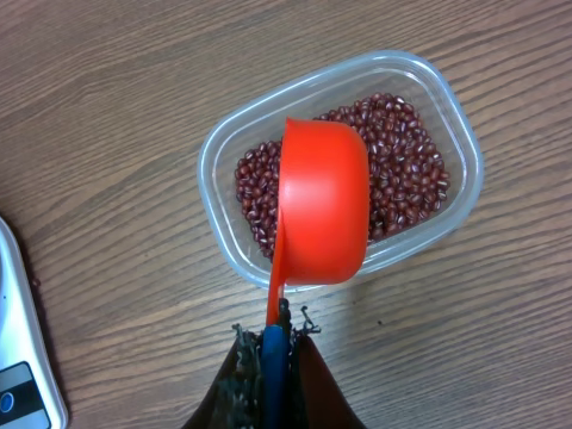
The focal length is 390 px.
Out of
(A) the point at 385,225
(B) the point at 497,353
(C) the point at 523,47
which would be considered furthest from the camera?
(C) the point at 523,47

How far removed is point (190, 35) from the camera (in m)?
0.332

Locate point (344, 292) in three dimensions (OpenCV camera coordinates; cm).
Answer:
(4.3, 5.7, 28.5)

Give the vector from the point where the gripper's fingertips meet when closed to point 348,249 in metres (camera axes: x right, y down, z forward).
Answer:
(0.017, -0.025, 0.007)

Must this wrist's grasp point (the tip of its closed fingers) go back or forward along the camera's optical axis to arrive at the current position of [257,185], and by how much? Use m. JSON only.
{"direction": "forward", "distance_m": 0.172}

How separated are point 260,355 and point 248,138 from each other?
0.630 feet

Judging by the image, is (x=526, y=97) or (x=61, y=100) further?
(x=61, y=100)

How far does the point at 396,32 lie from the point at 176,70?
184 millimetres

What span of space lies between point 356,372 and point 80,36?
0.372m

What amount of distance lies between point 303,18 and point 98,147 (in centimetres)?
20.5

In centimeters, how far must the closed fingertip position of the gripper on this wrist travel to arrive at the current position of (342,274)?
2.6

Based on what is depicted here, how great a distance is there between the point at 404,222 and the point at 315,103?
0.094 meters

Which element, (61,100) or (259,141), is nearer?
(259,141)

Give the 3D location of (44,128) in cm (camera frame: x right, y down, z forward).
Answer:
(-21.5, -7.7, 34.3)

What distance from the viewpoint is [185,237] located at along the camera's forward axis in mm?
309

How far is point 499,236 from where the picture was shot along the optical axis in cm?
27.4

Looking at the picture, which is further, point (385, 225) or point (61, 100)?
point (61, 100)

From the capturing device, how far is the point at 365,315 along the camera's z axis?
0.281 meters

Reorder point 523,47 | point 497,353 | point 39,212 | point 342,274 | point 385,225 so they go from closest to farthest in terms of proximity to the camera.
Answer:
1. point 342,274
2. point 385,225
3. point 497,353
4. point 523,47
5. point 39,212

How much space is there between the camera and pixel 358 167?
10.5 centimetres

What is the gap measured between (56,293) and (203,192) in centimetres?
18.4

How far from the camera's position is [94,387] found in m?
0.305

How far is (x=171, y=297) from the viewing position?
30.5 centimetres

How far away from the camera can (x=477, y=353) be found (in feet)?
0.874

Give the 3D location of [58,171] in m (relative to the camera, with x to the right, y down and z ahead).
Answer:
(-0.197, -0.038, 0.335)

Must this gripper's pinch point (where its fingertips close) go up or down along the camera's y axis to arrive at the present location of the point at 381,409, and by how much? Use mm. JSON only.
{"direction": "down", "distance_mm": 103}

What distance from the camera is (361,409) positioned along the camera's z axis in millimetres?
273
